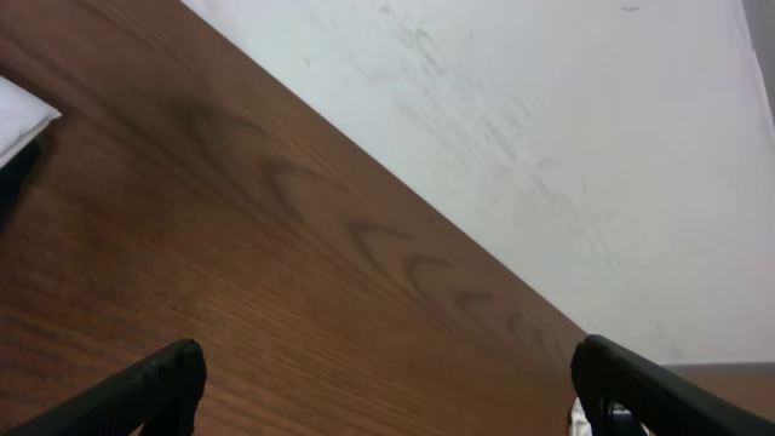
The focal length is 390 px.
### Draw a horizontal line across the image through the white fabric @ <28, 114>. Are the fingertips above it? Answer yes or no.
no

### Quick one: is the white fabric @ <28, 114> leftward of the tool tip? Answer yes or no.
yes

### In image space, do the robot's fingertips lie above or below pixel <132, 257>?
below

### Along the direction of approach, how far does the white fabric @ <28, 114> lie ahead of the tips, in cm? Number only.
13.5

